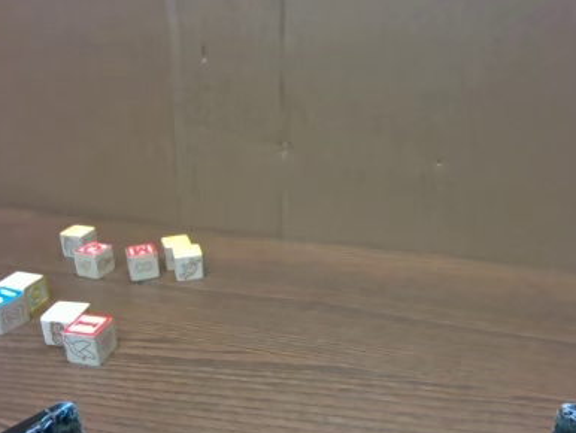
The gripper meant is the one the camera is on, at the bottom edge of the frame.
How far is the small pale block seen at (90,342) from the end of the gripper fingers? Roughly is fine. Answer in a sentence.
The small pale block seen at (90,342) lies roughly 0.35m from the fingertips.
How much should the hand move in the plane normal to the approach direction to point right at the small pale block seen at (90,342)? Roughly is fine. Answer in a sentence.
To line the gripper up with the small pale block seen at (90,342) in its own frame, it should move 0.18m left and 0.16m down.
